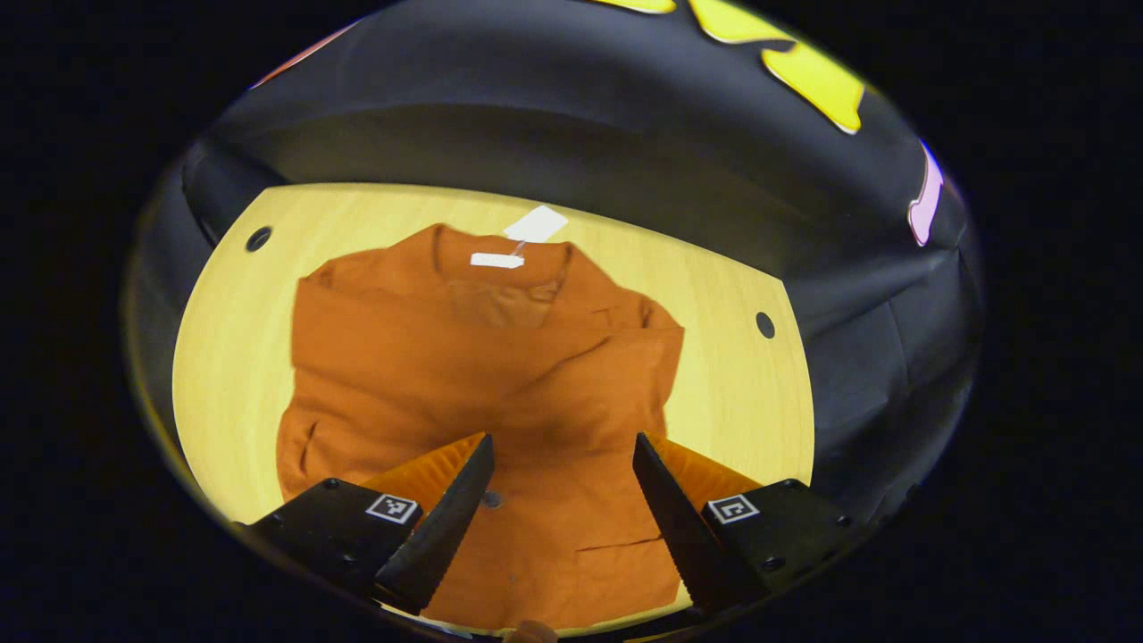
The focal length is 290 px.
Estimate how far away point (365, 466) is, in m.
0.20
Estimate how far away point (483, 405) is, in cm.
26.8
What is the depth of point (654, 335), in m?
0.35
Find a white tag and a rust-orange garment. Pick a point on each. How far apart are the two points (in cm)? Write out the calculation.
White tag: pixel (482, 260), depth: about 33.9 cm
Rust-orange garment: pixel (450, 349), depth: about 28.5 cm
Gap across the image: about 12.4 cm
Depth gap = 33.9 - 28.5 = 5.4 cm
Total distance = sqrt(gap across the image^2 + depth gap^2) = sqrt(12.4^2 + 5.4^2) = 13.5 cm
